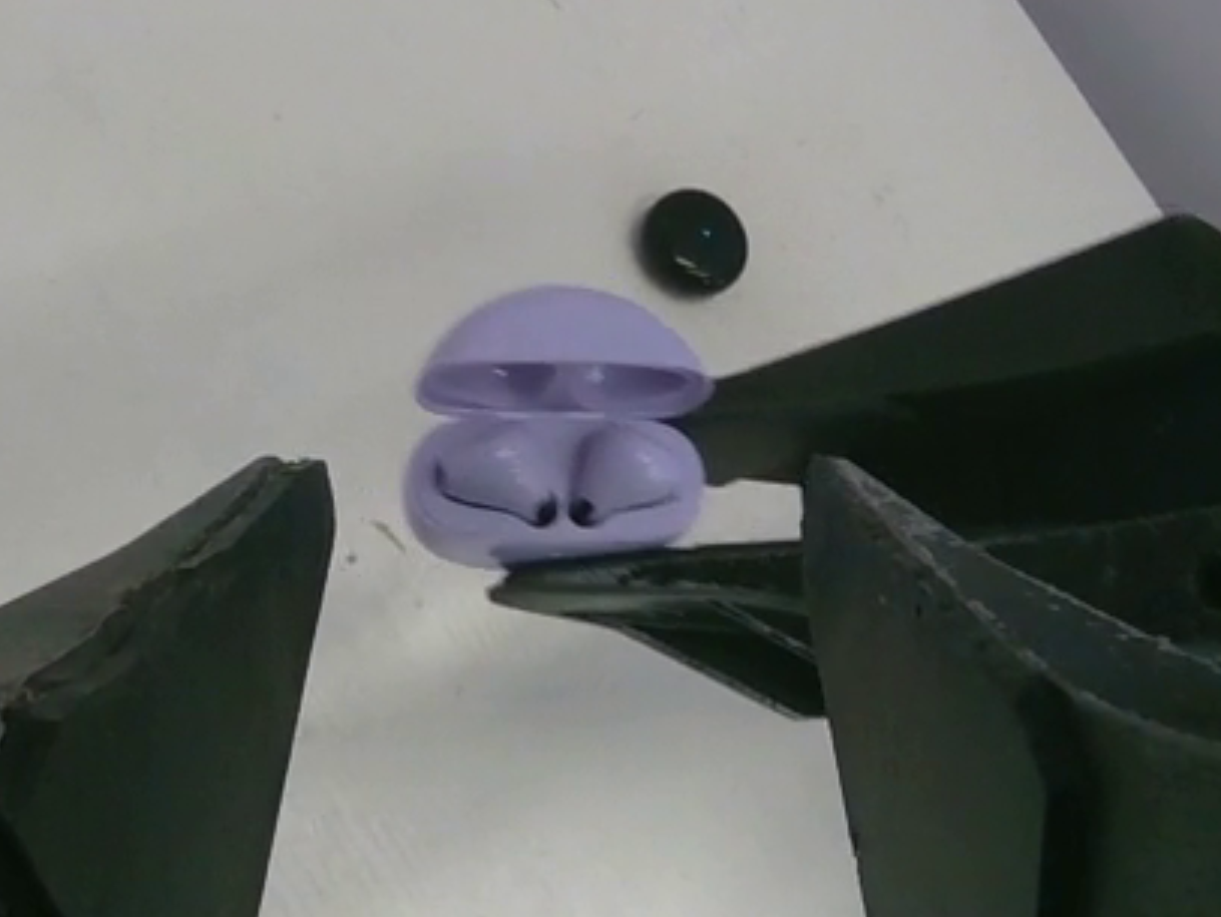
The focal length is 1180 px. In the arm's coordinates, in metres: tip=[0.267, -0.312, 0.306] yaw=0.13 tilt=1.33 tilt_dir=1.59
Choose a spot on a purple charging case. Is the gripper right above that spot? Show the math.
Purple charging case: pixel (551, 461)
Going straight down, the gripper lands at: (219, 724)
Gap right in the image ≈ 0.013 m
Gap up in the image ≈ 0.014 m
Image right, in the arm's axes = (cos(yaw), sin(yaw)) = (cos(0.13), sin(0.13)) = (0.992, 0.130)
Image up, in the arm's axes = (-sin(yaw), cos(yaw)) = (-0.130, 0.992)
Move = gap right · image right + gap up · image up = 0.013 · (0.992, 0.130) + 0.014 · (-0.130, 0.992) = (0.011, 0.016) m
Target = tip + move = (0.267, -0.312) + (0.011, 0.016) = (0.278, -0.296) m
Length of the move = √(0.011² + 0.016²) = 0.019 m
Lined up (within 0.02 m)? 0.019 < 0.02, so yes
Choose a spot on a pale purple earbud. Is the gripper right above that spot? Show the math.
Pale purple earbud: pixel (627, 470)
Going straight down, the gripper lands at: (219, 724)
Gap right in the image ≈ 0.025 m
Gap up in the image ≈ 0.014 m
Image right, in the arm's axes = (cos(yaw), sin(yaw)) = (cos(0.13), sin(0.13)) = (0.992, 0.130)
Image up, in the arm's axes = (-sin(yaw), cos(yaw)) = (-0.130, 0.992)
Move = gap right · image right + gap up · image up = 0.025 · (0.992, 0.130) + 0.014 · (-0.130, 0.992) = (0.023, 0.017) m
Target = tip + move = (0.267, -0.312) + (0.023, 0.017) = (0.290, -0.295) m
Length of the move = √(0.023² + 0.017²) = 0.029 m
Lined up (within 0.02 m)? 0.029 ≥ 0.02, so no
